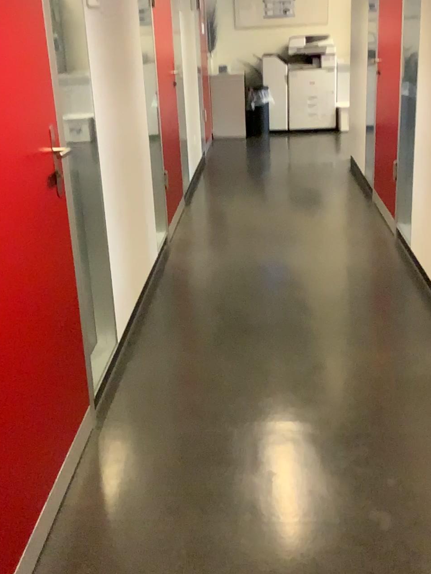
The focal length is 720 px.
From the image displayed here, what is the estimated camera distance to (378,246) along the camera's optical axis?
4.41 meters

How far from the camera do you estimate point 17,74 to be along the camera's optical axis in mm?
1939

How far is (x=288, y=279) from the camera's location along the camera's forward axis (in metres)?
4.00

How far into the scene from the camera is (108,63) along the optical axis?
311 centimetres

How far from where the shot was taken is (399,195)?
172 inches

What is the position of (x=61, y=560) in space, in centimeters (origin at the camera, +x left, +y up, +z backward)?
(43, -76, -205)

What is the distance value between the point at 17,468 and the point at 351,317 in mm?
1998

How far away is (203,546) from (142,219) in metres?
2.21

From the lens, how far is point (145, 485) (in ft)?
7.72

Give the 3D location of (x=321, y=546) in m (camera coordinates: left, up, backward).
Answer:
(-0.30, -0.73, -2.06)

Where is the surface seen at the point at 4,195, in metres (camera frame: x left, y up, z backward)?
(0.55, 0.24, -1.84)

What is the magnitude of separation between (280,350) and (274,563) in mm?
1301

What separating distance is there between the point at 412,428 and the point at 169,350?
1.17m

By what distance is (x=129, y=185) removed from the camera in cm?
348

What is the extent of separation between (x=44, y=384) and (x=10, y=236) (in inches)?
20.2

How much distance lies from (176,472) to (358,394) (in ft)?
2.69

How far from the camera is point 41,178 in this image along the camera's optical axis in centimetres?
216

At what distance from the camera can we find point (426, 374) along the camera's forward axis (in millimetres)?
2934
